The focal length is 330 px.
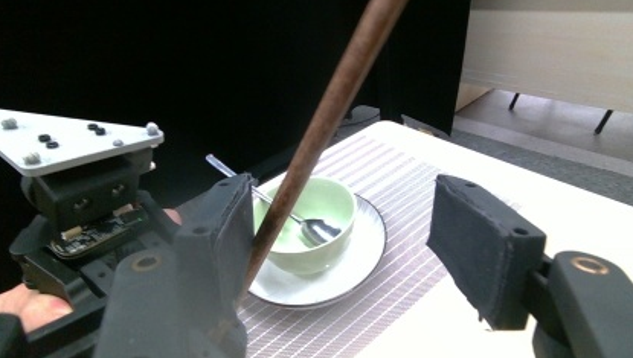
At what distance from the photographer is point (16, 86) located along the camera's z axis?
0.86 m

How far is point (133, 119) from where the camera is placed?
1086 mm

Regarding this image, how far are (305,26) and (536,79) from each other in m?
1.00

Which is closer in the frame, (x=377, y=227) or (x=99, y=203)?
(x=99, y=203)

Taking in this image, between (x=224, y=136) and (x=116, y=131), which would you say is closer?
(x=116, y=131)

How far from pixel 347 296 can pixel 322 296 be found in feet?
0.11

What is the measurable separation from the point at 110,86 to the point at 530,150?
171.5 cm

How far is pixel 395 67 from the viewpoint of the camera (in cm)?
154.7

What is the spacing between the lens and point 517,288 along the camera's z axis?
0.07m

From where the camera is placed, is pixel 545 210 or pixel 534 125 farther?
pixel 534 125

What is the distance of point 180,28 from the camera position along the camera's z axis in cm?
105.8

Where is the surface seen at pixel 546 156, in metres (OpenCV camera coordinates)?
(1.028, -0.102, 1.477)

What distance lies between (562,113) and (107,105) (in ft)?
6.76

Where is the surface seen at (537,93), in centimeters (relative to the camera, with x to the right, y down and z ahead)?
(95.0, -36.7, 141.8)

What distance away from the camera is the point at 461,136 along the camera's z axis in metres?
1.73

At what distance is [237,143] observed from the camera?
138.8 cm

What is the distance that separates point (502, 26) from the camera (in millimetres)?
1401

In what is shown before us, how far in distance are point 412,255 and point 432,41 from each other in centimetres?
119.7

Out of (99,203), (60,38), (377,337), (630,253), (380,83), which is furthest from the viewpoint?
(380,83)

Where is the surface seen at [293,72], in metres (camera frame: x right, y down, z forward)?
(-0.098, -0.459, 1.417)

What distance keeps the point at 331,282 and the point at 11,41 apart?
102.4cm

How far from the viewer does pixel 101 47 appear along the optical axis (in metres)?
0.94

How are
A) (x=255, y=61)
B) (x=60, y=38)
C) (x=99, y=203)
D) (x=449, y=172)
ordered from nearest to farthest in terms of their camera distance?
1. (x=99, y=203)
2. (x=449, y=172)
3. (x=60, y=38)
4. (x=255, y=61)
